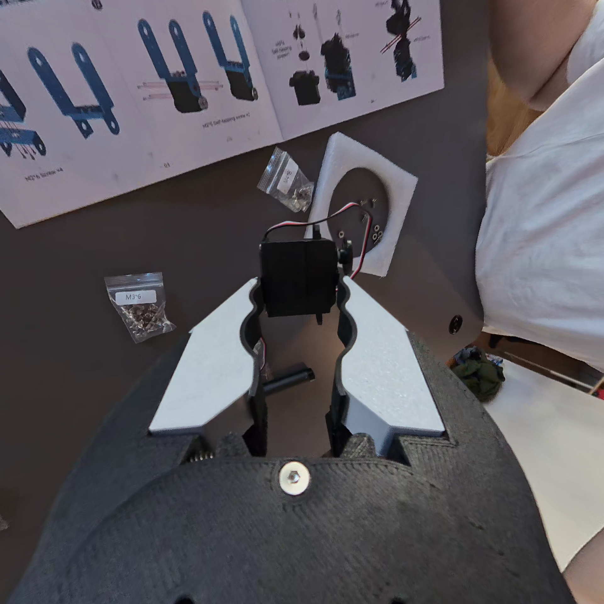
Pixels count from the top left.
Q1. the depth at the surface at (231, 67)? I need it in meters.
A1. about 0.186 m

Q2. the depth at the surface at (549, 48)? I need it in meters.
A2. about 0.323 m

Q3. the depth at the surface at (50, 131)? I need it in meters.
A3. about 0.162 m

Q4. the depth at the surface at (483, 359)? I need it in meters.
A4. about 2.590 m

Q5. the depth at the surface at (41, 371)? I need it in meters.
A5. about 0.196 m

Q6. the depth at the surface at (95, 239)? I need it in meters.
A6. about 0.189 m

